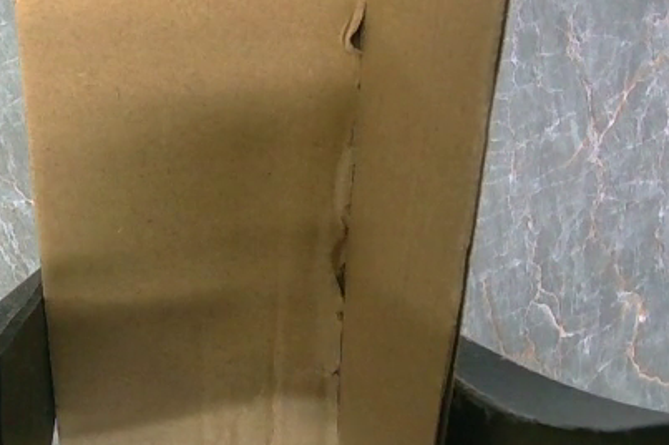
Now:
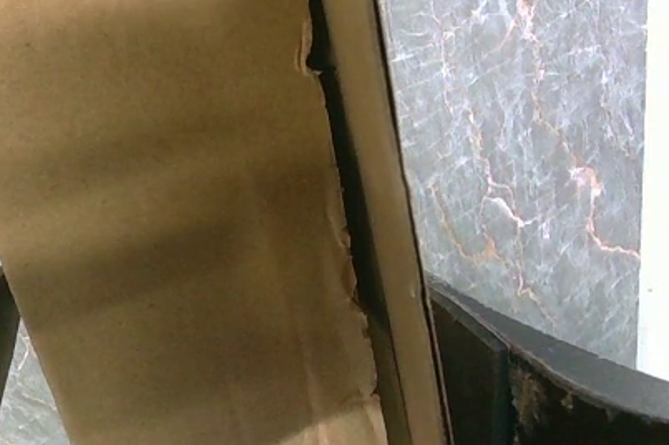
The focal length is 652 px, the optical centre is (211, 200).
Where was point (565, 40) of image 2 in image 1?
[628, 170]
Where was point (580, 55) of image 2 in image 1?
[641, 186]
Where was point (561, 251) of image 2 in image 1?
[599, 369]
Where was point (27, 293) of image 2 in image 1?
moved
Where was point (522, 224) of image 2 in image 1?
[564, 335]
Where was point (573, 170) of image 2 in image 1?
[621, 292]
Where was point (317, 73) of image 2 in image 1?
moved
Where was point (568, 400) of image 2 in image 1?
on the gripper
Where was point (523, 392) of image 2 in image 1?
on the gripper
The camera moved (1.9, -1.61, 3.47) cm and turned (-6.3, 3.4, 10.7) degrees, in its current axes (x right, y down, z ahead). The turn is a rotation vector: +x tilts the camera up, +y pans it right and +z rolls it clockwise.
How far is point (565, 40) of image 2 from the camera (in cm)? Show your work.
Match in image 1: (628, 170)
Lens distortion: small
Without the rotation = (628, 170) rotated by (6.3, -3.4, -10.7) degrees = (563, 28)
Disparity in y = 28 - 40 = -12 px
Pixels from centre = 28 - 200 = -172 px
Depth = (focal length · move down - pixels from centre · move ahead) / disparity = (652 · (-1.61) - (-172) · 3.47) / (-12) = (-1049.72 - (-596.84)) / (-12) = -452.88 / (-12) = 37.7 cm
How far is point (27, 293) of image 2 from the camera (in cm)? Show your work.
Match in image 1: it moved, so can't triangulate
Estimated depth ≈ 10.1 cm
